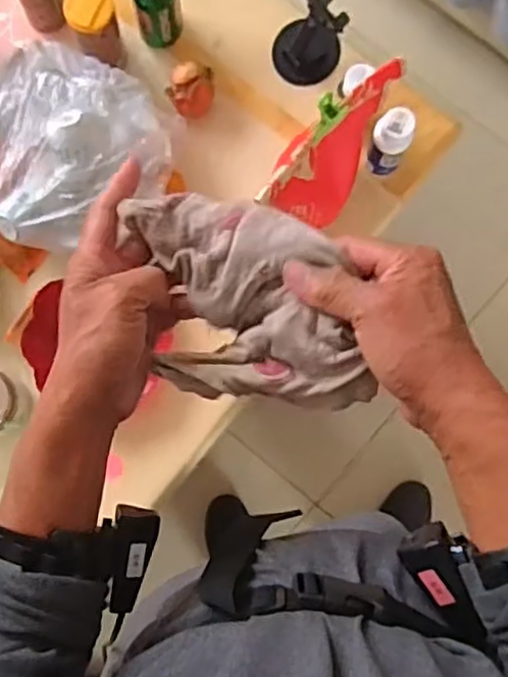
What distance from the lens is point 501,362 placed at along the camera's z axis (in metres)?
1.665

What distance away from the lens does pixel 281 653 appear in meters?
0.340

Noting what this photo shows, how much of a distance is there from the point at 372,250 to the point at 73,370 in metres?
0.195

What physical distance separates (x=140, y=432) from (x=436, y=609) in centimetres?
65.3

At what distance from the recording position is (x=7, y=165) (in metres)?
0.937

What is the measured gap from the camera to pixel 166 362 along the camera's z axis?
0.456m

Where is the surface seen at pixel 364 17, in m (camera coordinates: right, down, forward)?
(0.219, -0.655, 1.654)

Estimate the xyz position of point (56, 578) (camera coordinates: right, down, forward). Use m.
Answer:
(-0.117, 0.142, 0.384)

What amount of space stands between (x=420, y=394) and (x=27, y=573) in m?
0.249

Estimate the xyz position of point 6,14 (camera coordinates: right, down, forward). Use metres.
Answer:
(-0.379, -0.479, 1.113)

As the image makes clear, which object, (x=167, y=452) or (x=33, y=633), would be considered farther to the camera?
(x=167, y=452)

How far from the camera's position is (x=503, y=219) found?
1.611m

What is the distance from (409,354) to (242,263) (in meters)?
0.120

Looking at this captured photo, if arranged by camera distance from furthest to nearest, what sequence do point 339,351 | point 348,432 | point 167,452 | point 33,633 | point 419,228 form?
point 419,228
point 348,432
point 167,452
point 339,351
point 33,633

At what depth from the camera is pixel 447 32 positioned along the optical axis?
159.2 centimetres

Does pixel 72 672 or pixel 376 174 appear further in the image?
pixel 376 174

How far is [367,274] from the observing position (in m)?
0.448

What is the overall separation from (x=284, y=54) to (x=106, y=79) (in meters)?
0.261

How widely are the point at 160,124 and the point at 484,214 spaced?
868 millimetres

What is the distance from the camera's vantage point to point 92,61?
1010 millimetres

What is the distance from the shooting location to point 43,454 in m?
0.406

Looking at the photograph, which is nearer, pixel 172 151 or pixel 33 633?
pixel 33 633

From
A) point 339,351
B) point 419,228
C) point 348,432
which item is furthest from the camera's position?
point 419,228
